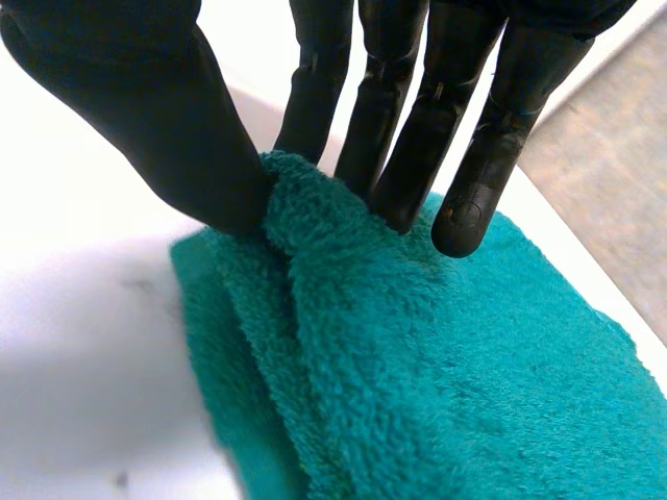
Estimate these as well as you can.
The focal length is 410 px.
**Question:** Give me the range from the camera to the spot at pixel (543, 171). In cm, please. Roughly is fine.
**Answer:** 75 cm

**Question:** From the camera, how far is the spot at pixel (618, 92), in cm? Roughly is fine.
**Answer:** 66 cm

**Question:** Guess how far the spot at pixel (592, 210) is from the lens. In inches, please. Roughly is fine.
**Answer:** 27 in

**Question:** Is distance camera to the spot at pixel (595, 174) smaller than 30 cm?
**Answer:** nope

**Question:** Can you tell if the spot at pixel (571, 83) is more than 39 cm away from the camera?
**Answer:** yep

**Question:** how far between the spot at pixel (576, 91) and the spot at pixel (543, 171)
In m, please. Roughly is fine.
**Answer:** 0.14 m

